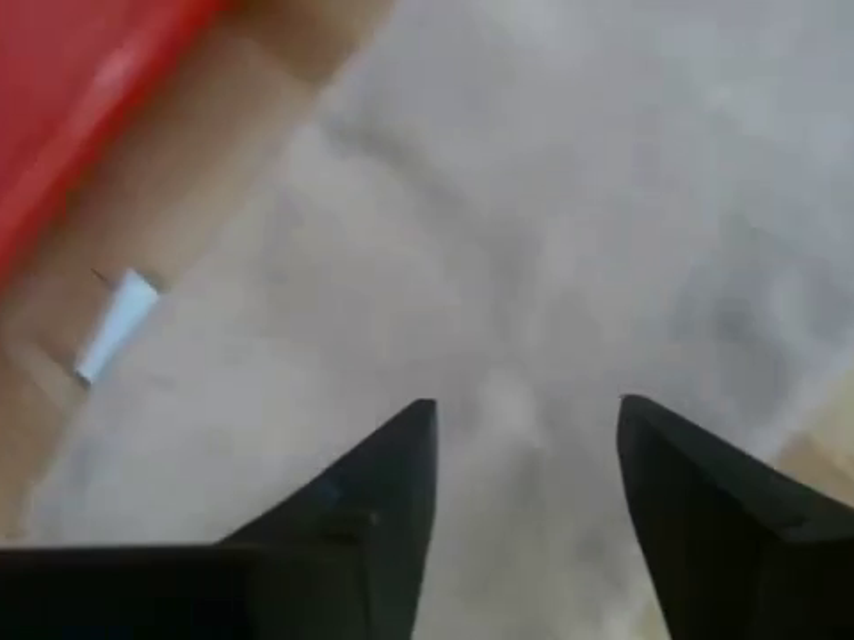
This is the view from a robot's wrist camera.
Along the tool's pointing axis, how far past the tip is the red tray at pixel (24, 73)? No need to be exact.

2 in

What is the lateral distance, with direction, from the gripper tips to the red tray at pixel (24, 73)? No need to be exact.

5 in left

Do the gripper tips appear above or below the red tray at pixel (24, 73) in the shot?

below

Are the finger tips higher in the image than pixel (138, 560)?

yes

